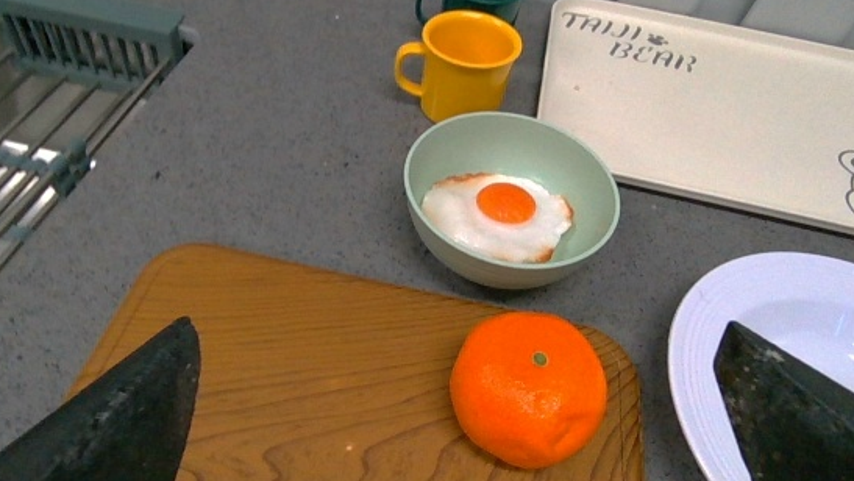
1. Q: in the end effector's frame, how should the end effector translate to align with the orange @ 528,380, in metres?
0.051 right, 0.134 down
2. How far forward until the jaws are level with the plate @ 823,306, in metres?
0.230
3. The plate @ 823,306 is on the left or the right of the end effector?
right
4. Report the depth value at the orange @ 528,380. (in metres)
0.284
